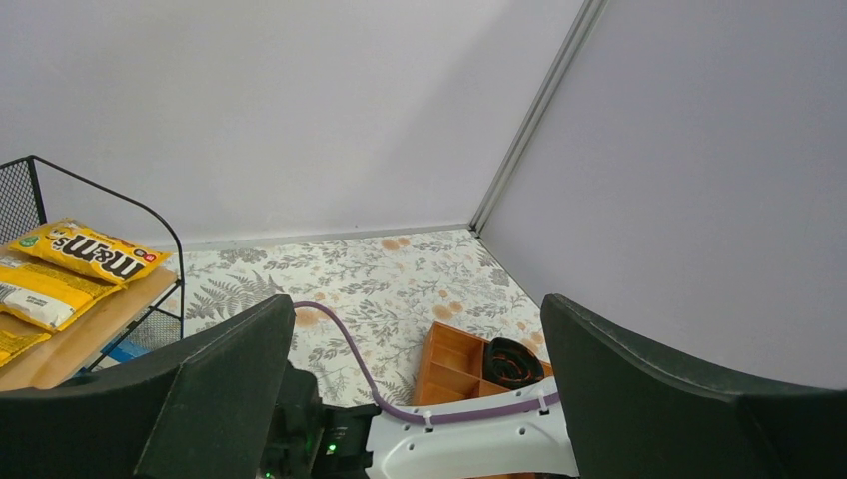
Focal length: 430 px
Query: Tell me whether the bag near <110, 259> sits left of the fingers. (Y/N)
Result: Y
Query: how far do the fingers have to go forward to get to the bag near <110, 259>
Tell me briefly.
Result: The along-axis distance from the fingertips to the bag near <110, 259> works out to 17.4 cm.
